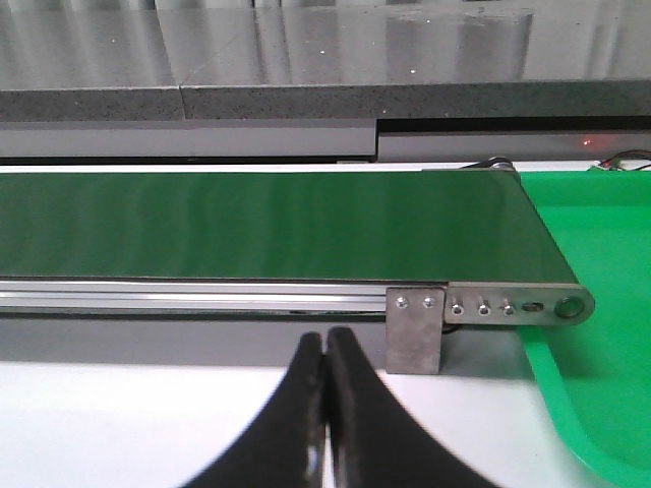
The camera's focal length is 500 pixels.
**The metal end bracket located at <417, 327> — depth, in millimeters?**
That's 301 millimeters.

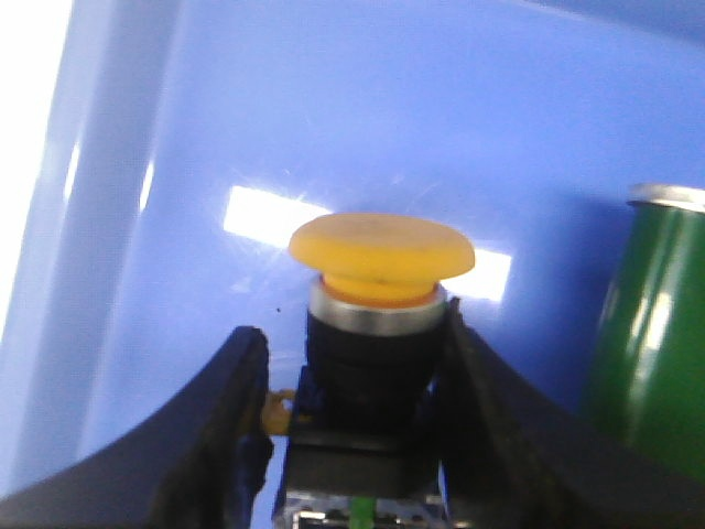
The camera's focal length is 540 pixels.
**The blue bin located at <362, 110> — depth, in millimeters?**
That's 206 millimeters.

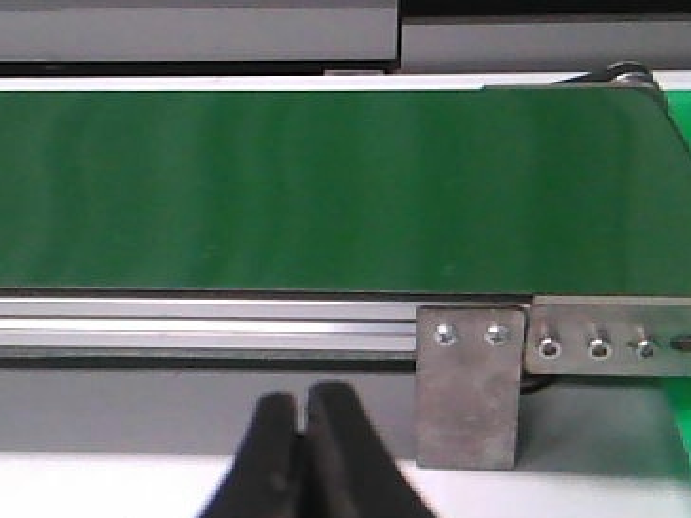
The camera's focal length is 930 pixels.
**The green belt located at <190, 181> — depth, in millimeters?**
That's 352 millimeters.

